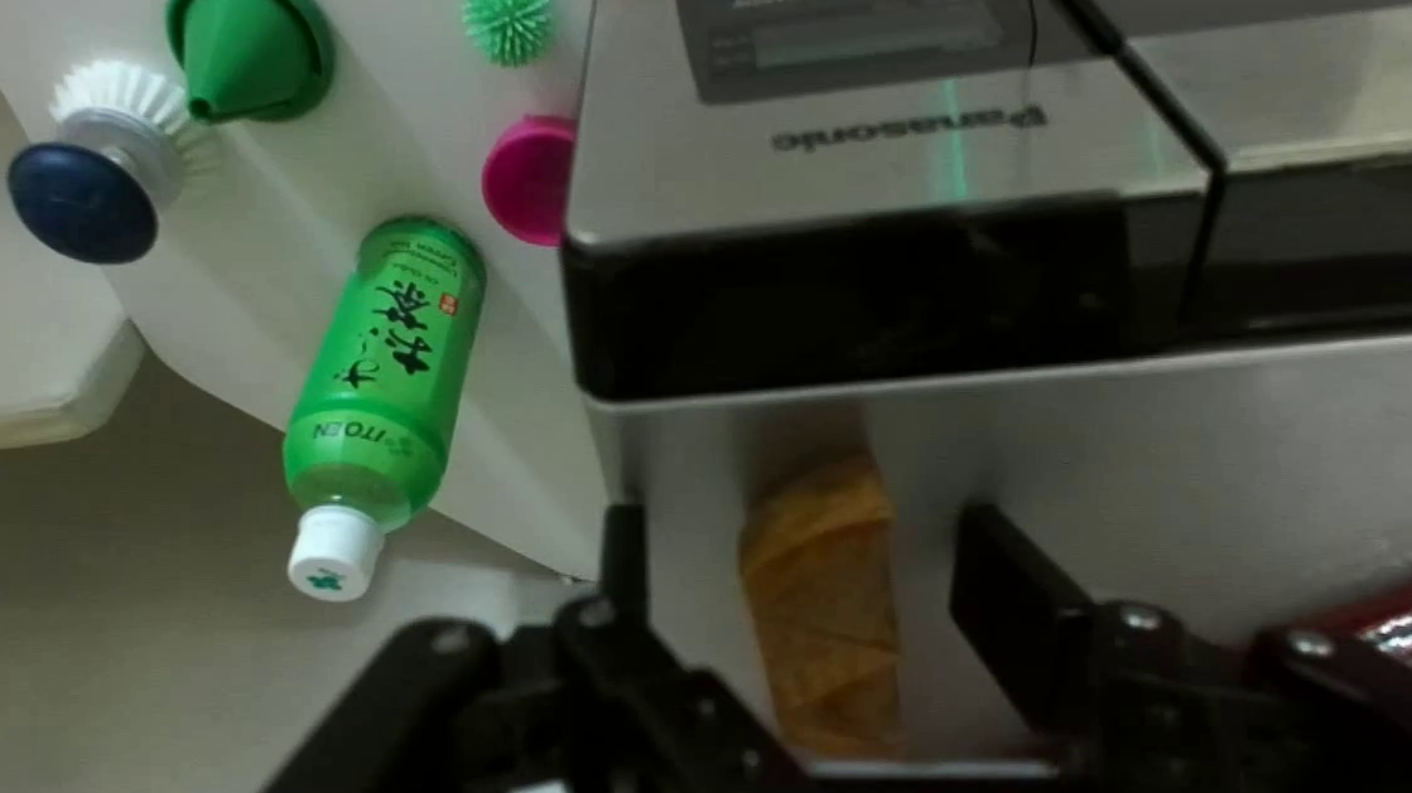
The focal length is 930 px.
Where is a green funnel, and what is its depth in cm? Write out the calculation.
Location: (250, 46)
Opposite edges: (178, 61), (332, 61)
Apparent span = 332 − 178 = 154 px
Physical span ≈ 6.3 cm
Distance = focal length × physical span / apparent span = 930 × 6.3 / 154 = 38.0 cm
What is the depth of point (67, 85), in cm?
42.8
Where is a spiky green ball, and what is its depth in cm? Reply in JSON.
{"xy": [514, 48], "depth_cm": 38.9}
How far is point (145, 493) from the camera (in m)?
0.752
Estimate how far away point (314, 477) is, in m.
0.372
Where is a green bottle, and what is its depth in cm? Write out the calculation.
Location: (379, 401)
Opposite edges: (305, 385), (451, 434)
Apparent span = √((451 − 305)² + (434 − 385)²) = 154 px
Physical span ≈ 6.4 cm
Distance = focal length × physical span / apparent span = 930 × 6.4 / 154 = 38.6 cm
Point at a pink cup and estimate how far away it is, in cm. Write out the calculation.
Location: (530, 155)
Opposite edges: (517, 237), (533, 116)
Apparent span = √((533 − 517)² + (237 − 116)²) = 122 px
Physical span ≈ 5.7 cm
Distance = focal length × physical span / apparent span = 930 × 5.7 / 122 = 43.5 cm
